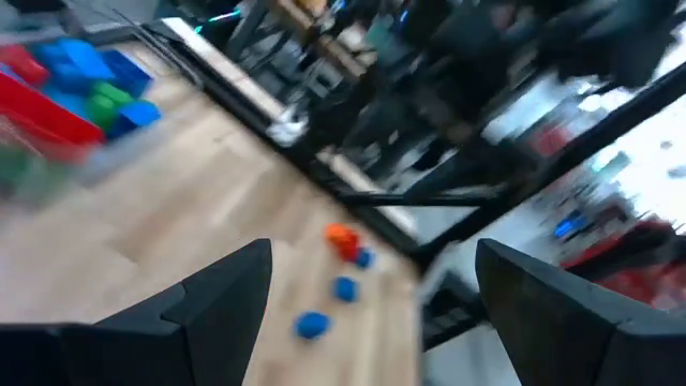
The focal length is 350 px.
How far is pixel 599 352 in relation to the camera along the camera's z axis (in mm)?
61

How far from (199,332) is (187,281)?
16mm

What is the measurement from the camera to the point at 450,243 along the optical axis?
75.5 centimetres

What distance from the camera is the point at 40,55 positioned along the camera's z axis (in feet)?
1.30

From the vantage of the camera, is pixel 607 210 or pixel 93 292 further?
pixel 607 210

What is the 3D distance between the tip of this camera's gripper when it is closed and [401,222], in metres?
0.76

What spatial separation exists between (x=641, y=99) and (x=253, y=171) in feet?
2.16

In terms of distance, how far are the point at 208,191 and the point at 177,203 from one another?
0.192ft

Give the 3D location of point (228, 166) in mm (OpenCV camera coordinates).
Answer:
(-196, -49, 583)

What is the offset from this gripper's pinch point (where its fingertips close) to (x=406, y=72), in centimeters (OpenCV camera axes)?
(4.3, -12.6, 19.0)

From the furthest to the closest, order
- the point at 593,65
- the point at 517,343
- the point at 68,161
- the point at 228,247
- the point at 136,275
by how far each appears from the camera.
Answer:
1. the point at 228,247
2. the point at 136,275
3. the point at 68,161
4. the point at 593,65
5. the point at 517,343

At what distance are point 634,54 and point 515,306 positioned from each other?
249mm

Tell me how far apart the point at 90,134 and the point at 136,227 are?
0.387 feet

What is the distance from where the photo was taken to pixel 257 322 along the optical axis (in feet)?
0.30

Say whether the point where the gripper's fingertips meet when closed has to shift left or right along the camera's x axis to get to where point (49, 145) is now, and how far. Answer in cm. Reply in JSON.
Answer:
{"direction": "left", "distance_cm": 26.3}

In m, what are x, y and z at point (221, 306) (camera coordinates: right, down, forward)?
(-0.025, 0.023, 0.071)

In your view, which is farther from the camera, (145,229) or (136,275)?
(145,229)

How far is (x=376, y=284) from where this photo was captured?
653 millimetres

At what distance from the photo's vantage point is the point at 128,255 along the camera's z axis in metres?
0.38

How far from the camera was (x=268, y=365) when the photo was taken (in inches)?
16.09

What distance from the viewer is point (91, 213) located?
0.38 metres

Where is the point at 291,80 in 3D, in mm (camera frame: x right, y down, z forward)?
(-422, -895, 2702)

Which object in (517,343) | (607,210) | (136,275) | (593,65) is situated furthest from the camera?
(607,210)

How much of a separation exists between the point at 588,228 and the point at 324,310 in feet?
17.53

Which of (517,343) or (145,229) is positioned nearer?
(517,343)

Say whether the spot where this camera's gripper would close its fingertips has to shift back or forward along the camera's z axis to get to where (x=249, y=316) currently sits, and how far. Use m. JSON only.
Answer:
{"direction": "back", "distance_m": 0.023}

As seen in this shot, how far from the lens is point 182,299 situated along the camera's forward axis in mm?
66
